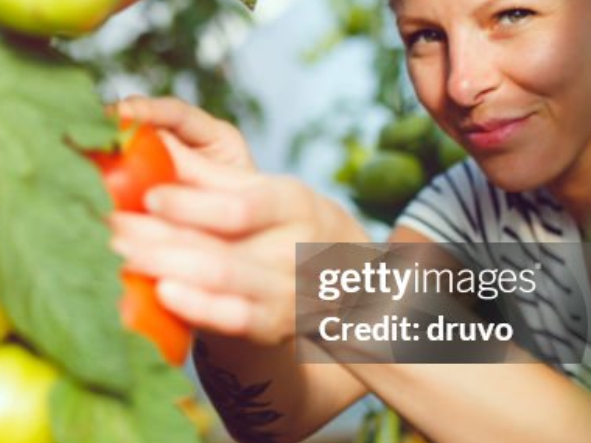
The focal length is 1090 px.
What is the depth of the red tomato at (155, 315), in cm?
50.2
